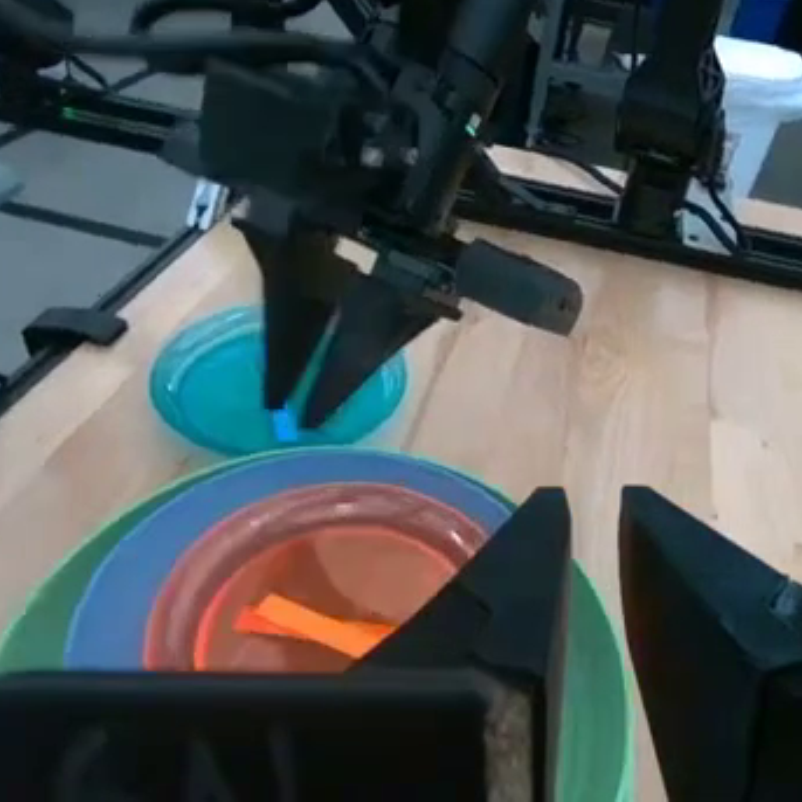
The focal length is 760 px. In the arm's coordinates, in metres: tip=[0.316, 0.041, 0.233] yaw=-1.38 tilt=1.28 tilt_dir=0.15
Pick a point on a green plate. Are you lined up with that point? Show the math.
Green plate: pixel (597, 763)
Going straight down, the gripper lands: below the picture
Error right in the picture ≈ 0.047 m
Error up in the picture ≈ 0.065 m
Picture right, in the arm's axes = (cos(yaw), sin(yaw)) = (cos(-1.38), sin(-1.38)) = (0.190, -0.982)
Picture up, in the arm's axes = (-sin(yaw), cos(yaw)) = (0.982, 0.190)
Move = error right * picture right + error up * picture up = 0.047 * (0.190, -0.982) + 0.065 * (0.982, 0.190) = (0.073, -0.034) m
Goal = tip + move = (0.316, 0.041) + (0.073, -0.034) = (0.389, 0.007) m
Length of the move = sqrt(0.073^2 + (-0.034)^2) = 0.081 m
Lined up (within 0.02 m)? 0.081 >= 0.02, so no
